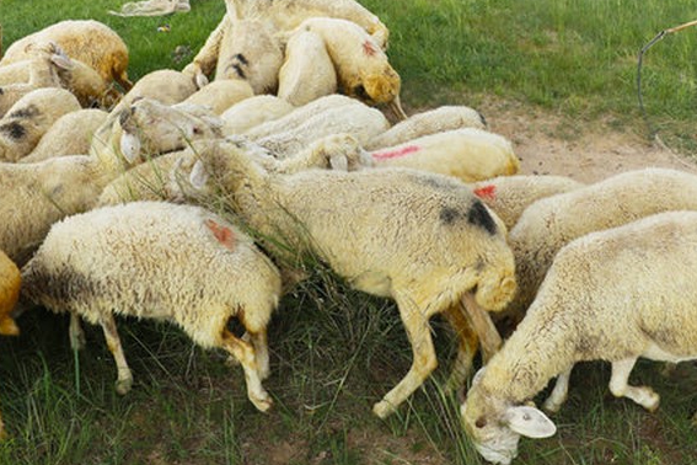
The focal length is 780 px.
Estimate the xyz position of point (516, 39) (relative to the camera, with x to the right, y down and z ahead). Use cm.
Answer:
(171, -195, 759)

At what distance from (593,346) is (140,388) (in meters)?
2.00

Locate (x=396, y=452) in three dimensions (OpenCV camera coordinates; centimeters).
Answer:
(21, 90, 330)

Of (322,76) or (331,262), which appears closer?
(331,262)

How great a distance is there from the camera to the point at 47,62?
5.76 m

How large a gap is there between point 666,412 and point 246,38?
14.1 ft

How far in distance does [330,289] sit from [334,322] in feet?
0.62

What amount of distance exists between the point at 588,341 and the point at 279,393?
4.49ft

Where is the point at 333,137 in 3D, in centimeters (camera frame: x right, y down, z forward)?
(-7, -51, 405)

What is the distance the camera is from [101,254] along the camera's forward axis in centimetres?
347

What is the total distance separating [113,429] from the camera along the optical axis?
3458mm

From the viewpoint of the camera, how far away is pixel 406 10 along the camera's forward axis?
813 centimetres

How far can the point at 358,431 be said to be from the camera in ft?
11.2

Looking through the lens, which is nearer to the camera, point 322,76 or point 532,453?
point 532,453

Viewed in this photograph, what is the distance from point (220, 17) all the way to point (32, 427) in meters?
5.77

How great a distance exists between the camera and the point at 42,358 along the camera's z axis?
3.64 meters

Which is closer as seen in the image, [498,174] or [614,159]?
[498,174]

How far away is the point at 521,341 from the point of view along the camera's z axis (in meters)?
3.17

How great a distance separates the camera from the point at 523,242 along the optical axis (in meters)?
3.77

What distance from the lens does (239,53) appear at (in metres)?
6.09

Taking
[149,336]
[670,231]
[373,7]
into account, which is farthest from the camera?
[373,7]

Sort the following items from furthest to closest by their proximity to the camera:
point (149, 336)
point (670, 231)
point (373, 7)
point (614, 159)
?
point (373, 7), point (614, 159), point (149, 336), point (670, 231)

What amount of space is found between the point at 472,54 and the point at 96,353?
4699 millimetres
